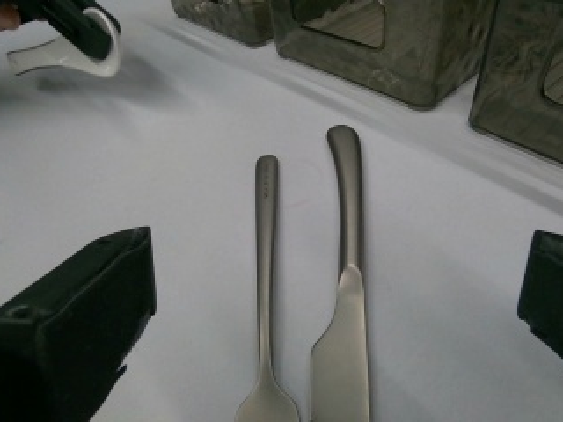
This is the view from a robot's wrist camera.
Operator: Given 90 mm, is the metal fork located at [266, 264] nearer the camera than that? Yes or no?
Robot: No.
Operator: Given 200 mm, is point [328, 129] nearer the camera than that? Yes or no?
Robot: No.
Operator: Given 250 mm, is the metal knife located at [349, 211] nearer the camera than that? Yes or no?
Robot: Yes.
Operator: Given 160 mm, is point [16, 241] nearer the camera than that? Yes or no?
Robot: No.
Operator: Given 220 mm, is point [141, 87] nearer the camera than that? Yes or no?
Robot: No.
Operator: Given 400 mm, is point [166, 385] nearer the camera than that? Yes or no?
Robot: Yes.
